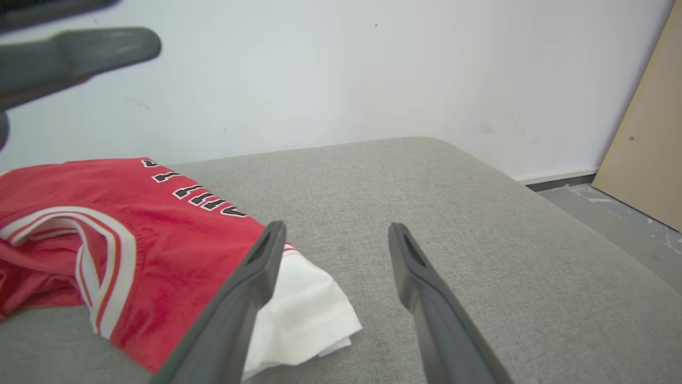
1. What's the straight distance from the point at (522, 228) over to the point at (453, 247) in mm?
Measured in 3D, the distance from the point at (522, 228) to the point at (453, 247) is 86 mm.
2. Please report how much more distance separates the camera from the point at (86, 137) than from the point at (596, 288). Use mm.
The point at (86, 137) is more remote from the camera than the point at (596, 288) by 361 mm.
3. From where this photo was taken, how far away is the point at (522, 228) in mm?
In this image, the depth of the point at (522, 228) is roughly 259 mm.
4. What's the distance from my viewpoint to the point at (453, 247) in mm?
The distance between the lens and the point at (453, 247) is 235 mm.
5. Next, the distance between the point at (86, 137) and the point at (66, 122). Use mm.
The segment joining the point at (86, 137) and the point at (66, 122) has a length of 45 mm.
